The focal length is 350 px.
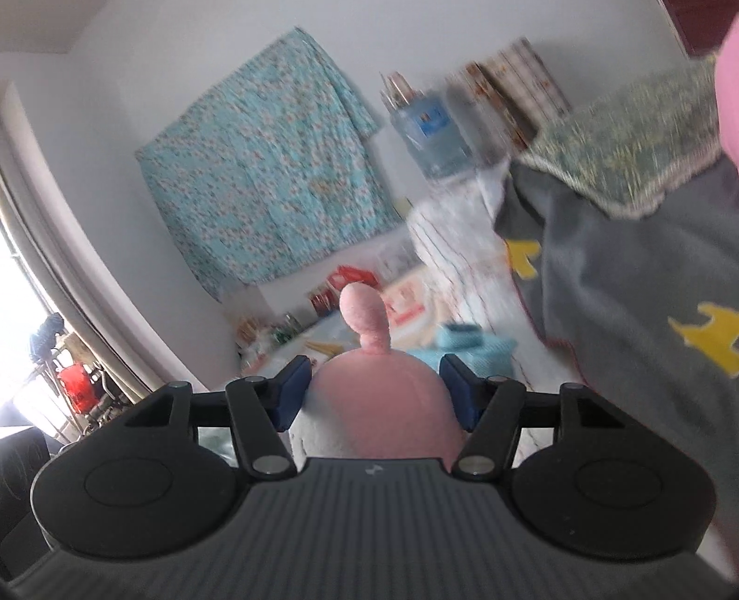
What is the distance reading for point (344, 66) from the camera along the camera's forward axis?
1.45 meters

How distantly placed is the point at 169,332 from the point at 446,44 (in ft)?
6.68

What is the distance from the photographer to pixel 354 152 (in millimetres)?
1639

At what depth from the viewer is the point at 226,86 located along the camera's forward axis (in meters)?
1.49

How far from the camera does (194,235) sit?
1831 millimetres

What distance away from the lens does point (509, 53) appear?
120.6cm

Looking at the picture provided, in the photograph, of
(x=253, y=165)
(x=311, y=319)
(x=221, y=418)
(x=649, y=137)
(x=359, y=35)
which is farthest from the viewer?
(x=311, y=319)

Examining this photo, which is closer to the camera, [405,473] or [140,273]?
[405,473]

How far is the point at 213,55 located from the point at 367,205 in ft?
4.11

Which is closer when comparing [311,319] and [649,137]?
[649,137]

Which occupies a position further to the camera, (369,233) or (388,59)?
(369,233)

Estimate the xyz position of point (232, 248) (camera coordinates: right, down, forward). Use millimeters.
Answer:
(-782, -287, 1858)

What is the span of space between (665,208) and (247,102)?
1852mm

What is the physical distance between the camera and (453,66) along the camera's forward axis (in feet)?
4.63

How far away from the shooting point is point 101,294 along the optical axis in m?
1.39

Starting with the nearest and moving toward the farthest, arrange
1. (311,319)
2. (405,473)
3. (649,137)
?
(405,473)
(649,137)
(311,319)

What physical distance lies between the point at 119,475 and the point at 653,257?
0.35 meters

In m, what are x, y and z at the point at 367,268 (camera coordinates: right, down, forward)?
(-0.009, -0.174, 1.897)

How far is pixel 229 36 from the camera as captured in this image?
1.37 metres

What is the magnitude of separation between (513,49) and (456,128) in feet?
1.67

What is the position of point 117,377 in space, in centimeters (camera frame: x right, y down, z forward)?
(-132.8, 42.4, 144.4)

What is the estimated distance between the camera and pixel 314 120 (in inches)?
61.93

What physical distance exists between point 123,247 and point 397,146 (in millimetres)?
1542
